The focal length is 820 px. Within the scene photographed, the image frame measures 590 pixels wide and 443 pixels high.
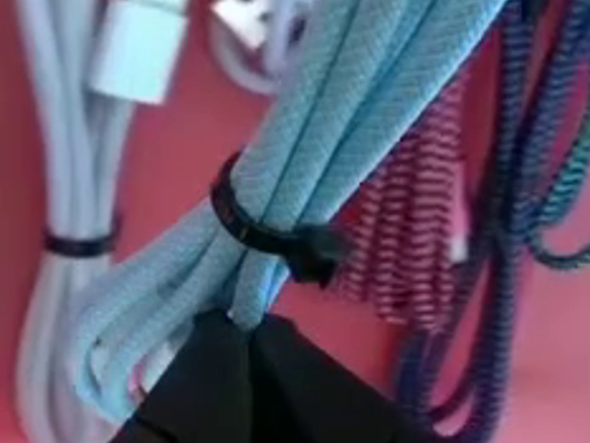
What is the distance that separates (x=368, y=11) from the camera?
90 millimetres

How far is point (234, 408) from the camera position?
0.257ft

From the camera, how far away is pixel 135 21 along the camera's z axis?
0.137 meters

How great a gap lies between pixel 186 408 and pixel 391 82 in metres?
0.043

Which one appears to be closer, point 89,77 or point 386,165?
point 89,77

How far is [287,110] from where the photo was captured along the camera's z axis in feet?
0.308

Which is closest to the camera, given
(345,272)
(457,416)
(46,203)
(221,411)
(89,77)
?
(221,411)

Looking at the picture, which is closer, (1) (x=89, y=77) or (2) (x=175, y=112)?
(1) (x=89, y=77)

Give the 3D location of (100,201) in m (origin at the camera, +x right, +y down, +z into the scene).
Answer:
(-0.036, -0.004, 0.147)

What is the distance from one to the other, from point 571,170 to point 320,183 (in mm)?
109

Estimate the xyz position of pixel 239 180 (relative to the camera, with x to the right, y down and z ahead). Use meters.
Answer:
(-0.007, -0.005, 0.098)

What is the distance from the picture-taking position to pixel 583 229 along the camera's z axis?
214 mm

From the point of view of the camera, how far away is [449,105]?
168mm

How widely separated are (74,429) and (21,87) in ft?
0.236

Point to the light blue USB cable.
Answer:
[411,16]

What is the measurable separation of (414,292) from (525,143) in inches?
1.55

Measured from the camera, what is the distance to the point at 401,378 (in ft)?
0.668

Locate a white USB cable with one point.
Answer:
(94,92)

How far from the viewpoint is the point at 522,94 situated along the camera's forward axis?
18.0 cm
